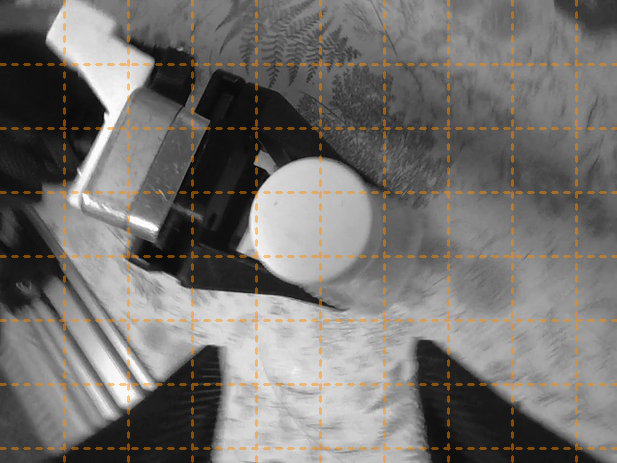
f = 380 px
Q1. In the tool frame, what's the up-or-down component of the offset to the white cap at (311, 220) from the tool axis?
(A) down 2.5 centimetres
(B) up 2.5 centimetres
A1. B

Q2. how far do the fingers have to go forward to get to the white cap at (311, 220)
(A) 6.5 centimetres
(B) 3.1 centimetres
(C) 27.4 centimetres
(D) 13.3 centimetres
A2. B

